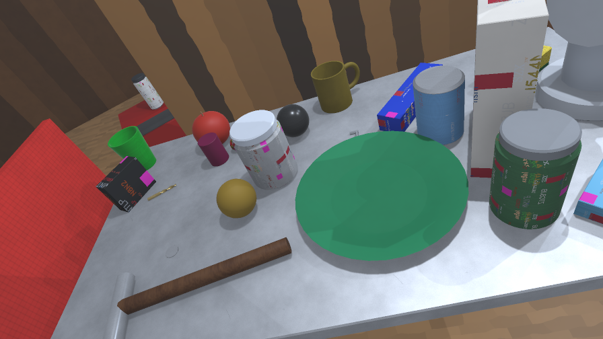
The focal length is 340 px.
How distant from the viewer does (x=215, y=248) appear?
1.828 ft

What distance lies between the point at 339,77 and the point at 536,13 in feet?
1.233

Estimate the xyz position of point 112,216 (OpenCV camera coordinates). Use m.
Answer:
(-0.388, 0.098, 0.702)

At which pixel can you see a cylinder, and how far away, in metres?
[213,149], 0.687 metres

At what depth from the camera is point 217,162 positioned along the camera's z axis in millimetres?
708

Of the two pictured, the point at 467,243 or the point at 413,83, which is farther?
the point at 413,83

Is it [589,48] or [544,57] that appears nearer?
[589,48]

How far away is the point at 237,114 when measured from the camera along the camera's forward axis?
112.4cm

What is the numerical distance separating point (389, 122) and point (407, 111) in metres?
0.035

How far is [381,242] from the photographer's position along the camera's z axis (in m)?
0.462

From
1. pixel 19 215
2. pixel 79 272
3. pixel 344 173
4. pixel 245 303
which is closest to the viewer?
pixel 245 303

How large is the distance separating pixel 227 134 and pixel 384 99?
0.344 metres

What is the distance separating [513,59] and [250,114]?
38.4cm

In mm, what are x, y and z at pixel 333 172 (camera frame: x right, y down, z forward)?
(55, 5, 586)

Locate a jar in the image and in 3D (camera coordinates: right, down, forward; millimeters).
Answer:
(264,149), at (-60, -32, 547)

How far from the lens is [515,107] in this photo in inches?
15.86

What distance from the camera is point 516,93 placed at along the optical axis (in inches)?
15.39

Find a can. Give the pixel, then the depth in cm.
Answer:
(440,103), 50.7 cm

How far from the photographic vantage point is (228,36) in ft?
3.127

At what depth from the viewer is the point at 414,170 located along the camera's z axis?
1.776ft
